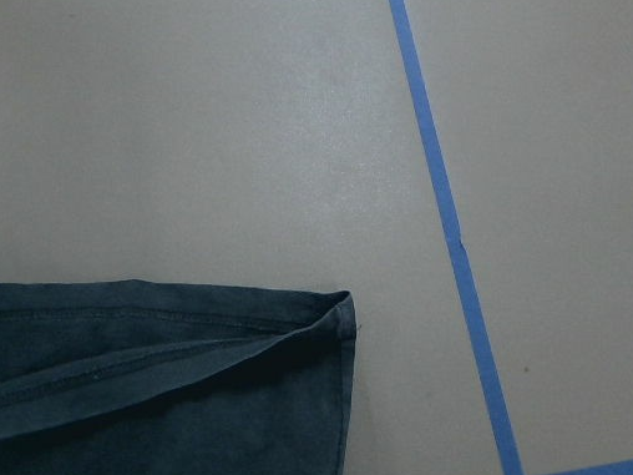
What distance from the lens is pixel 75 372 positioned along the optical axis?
0.292 metres

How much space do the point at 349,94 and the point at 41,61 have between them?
0.644 ft

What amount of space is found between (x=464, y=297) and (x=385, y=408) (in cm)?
7.6

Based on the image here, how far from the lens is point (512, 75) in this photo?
376 mm

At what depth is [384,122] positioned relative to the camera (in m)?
0.359

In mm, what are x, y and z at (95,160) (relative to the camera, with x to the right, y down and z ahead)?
(-132, -46, 338)

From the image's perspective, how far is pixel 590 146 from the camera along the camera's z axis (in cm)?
36.2

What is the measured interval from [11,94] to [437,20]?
0.913 feet

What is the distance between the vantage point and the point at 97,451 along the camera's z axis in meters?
0.281

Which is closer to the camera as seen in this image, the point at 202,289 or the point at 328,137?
the point at 202,289

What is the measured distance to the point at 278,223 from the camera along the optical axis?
1.091 feet

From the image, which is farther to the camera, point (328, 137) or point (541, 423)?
point (328, 137)

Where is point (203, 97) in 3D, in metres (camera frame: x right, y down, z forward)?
(-0.071, -0.087, 0.357)

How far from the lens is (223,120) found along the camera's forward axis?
35.2cm

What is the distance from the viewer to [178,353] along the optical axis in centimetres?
29.9

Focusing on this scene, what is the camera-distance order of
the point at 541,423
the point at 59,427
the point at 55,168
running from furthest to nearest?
the point at 55,168 → the point at 541,423 → the point at 59,427

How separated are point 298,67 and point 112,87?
0.118 metres

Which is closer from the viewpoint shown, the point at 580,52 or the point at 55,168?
the point at 55,168

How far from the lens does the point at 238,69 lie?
0.365 m

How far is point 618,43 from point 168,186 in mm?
309

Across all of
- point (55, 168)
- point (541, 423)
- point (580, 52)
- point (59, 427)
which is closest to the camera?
point (59, 427)

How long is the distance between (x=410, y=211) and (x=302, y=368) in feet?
0.365

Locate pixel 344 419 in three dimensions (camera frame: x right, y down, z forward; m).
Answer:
(0.014, 0.094, 0.299)
